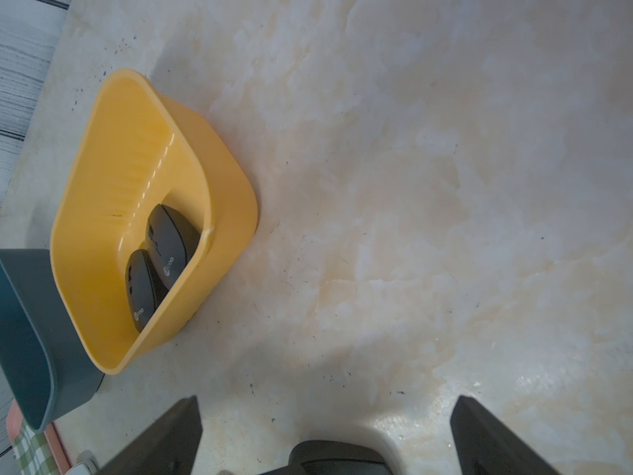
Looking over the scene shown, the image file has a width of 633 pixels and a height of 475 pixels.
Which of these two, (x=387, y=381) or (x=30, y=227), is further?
(x=30, y=227)

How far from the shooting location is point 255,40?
0.228 meters

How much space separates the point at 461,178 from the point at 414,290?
0.239 ft

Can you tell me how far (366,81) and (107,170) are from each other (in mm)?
258

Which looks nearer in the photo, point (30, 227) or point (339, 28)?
point (339, 28)

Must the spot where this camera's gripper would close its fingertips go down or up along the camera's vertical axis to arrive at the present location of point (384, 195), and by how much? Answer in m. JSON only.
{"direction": "up", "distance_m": 0.081}

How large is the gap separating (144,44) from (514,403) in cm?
44.0

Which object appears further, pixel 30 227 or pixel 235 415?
pixel 30 227

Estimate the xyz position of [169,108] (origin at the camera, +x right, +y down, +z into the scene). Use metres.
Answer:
(-0.102, -0.083, 0.193)

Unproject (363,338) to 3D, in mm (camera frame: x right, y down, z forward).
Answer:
(36, 72, 198)

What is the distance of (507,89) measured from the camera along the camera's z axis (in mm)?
147

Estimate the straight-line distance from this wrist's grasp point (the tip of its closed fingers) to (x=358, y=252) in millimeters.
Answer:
115

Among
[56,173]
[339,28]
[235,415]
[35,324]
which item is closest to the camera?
[339,28]

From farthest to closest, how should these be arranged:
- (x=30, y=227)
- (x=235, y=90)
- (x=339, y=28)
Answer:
(x=30, y=227) → (x=235, y=90) → (x=339, y=28)

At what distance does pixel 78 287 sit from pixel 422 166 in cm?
37.0

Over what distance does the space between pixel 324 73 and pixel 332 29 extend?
0.027 meters

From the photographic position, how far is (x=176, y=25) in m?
0.272

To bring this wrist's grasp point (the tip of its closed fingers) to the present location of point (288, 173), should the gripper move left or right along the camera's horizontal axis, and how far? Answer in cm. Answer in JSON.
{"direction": "left", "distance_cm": 2.8}

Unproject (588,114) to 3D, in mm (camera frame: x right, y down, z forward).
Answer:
(138, -58, 131)

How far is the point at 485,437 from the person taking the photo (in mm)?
70

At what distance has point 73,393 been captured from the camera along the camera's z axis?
365 millimetres

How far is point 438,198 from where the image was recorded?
16.7 cm

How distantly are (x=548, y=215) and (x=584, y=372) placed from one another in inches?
3.23

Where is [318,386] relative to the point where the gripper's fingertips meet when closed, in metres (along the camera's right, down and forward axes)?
(-0.003, 0.063, 0.128)

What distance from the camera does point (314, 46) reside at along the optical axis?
20.3 cm

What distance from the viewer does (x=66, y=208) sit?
0.282 m

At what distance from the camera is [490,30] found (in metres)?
0.149
